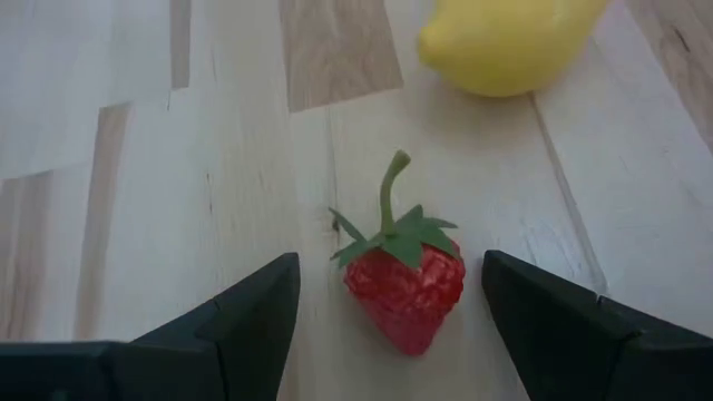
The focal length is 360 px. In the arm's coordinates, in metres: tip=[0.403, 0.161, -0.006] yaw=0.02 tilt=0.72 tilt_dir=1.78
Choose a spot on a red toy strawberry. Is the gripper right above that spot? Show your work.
Red toy strawberry: pixel (407, 283)
Going straight down, the gripper lands at: (392, 264)
Offset right in the picture: about 0.005 m
Offset up in the picture: about -0.008 m
Picture right, in the arm's axes = (cos(yaw), sin(yaw)) = (cos(0.02), sin(0.02)) = (1.000, 0.020)
Picture up, in the arm's axes = (-sin(yaw), cos(yaw)) = (-0.020, 1.000)
Move = offset right * picture right + offset up * picture up = 0.005 * (1.000, 0.020) + (-0.008) * (-0.020, 1.000) = (0.005, -0.008) m
Goal = tip + move = (0.403, 0.161) + (0.005, -0.008) = (0.408, 0.153) m
Distance to move = sqrt(0.005^2 + (-0.008)^2) = 0.009 m
Lined up (within 0.02 m)? 0.009 < 0.02, so yes
